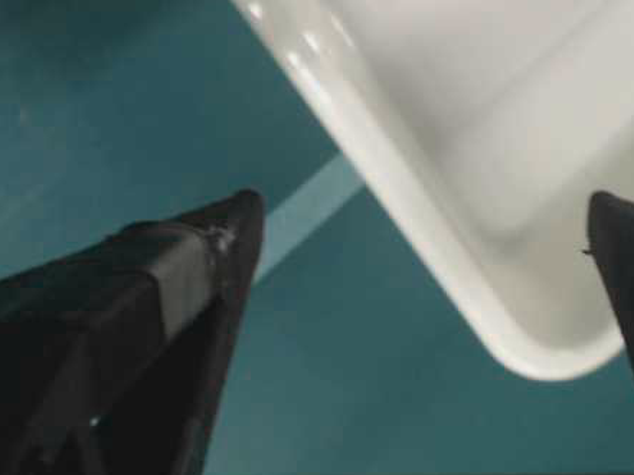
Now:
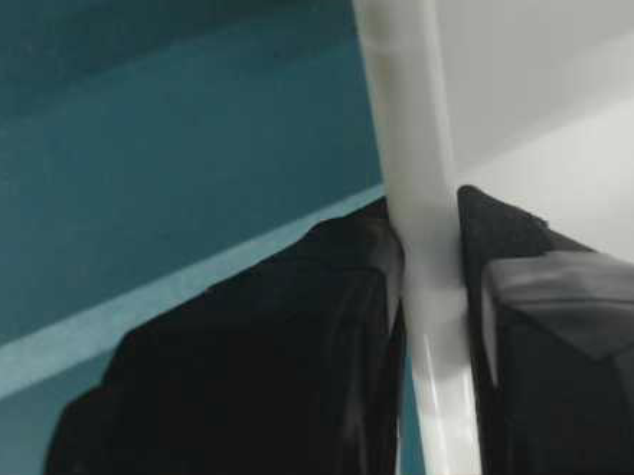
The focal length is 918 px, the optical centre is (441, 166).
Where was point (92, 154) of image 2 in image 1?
[186, 116]
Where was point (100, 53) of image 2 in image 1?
[161, 31]
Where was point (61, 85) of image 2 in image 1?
[141, 66]
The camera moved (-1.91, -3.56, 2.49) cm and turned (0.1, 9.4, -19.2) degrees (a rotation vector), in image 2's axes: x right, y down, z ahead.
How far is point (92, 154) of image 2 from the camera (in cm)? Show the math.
Same point in image 1: (186, 116)
Lens distortion: small
Without the rotation = (186, 116) rotated by (-0.1, -9.4, 19.2) degrees = (51, 3)
Shift in y = 3 − 154 = -151 px
Pixels from centre = 3 − 166 = -163 px
Depth = (focal length × move down − pixels from centre × move ahead) ÷ shift = (918 × (-3.56) − (-163) × 2.49) ÷ (-151) = (-3268.08 − (-405.87)) ÷ (-151) = -2862.21 ÷ (-151) = 19.0 cm
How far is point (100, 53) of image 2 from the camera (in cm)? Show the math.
Same point in image 1: (161, 31)
Lens distortion: small
Without the rotation = (161, 31) rotated by (-0.1, -9.4, 19.2) degrees = (55, -91)
Shift in y = -91 − 53 = -144 px
Pixels from centre = -91 − 166 = -257 px
Depth = (focal length × move down − pixels from centre × move ahead) ÷ shift = (918 × (-3.56) − (-257) × 2.49) ÷ (-144) = (-3268.08 − (-639.93)) ÷ (-144) = -2628.15 ÷ (-144) = 18.3 cm
